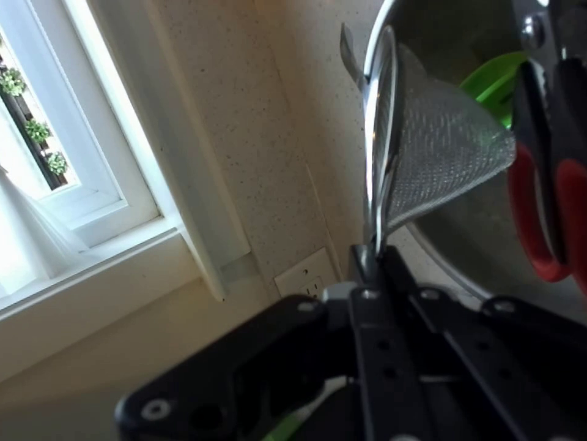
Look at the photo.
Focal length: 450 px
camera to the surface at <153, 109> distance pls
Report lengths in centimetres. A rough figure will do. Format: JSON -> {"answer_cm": 43}
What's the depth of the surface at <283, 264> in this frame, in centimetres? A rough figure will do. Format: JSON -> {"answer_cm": 55}
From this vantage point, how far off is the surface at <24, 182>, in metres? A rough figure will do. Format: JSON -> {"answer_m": 0.44}
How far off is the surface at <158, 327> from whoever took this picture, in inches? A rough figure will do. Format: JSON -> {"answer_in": 20}
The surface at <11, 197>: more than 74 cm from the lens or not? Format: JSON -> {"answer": false}
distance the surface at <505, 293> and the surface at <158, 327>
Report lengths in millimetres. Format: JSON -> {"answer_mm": 372}
